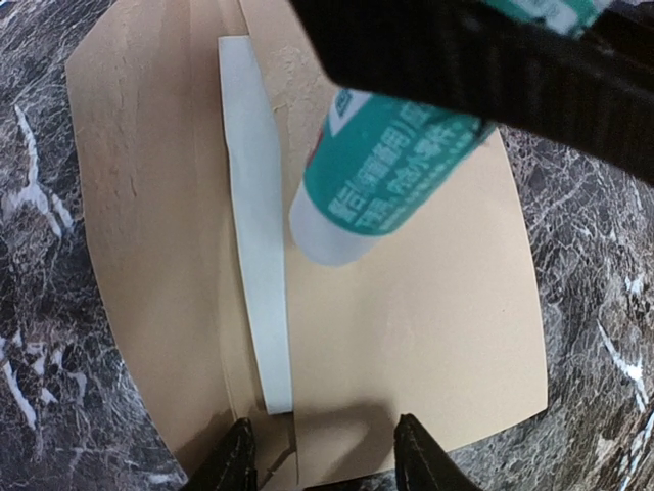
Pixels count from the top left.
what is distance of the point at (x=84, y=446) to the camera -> 88 millimeters.
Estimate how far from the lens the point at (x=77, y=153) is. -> 103 millimeters.
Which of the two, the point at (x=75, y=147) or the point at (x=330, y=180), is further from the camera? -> The point at (x=75, y=147).
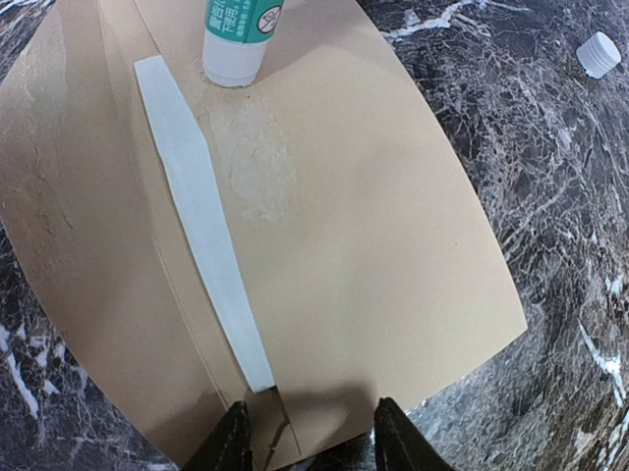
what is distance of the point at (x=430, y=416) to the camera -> 101 millimeters.
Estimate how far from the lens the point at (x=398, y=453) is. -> 67 millimeters.
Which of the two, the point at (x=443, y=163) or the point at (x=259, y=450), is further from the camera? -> The point at (x=443, y=163).
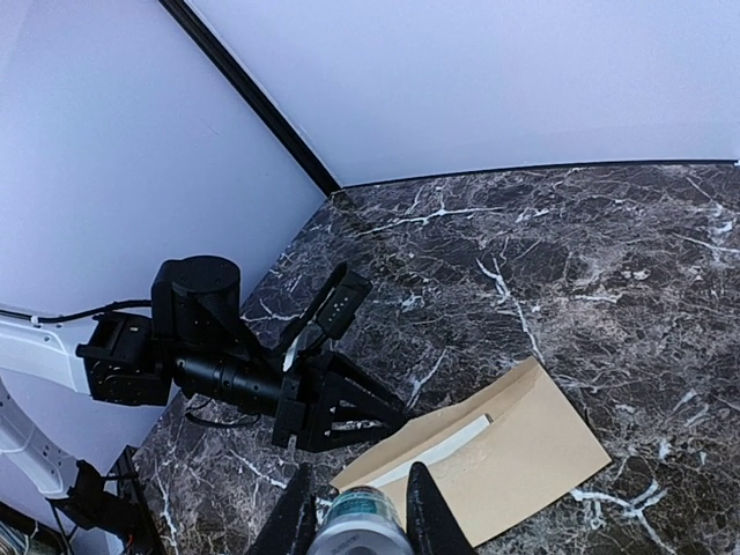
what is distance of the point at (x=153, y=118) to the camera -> 651 millimeters.
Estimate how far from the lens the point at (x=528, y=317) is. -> 356 millimeters.
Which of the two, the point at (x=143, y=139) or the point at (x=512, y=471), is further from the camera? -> The point at (x=143, y=139).
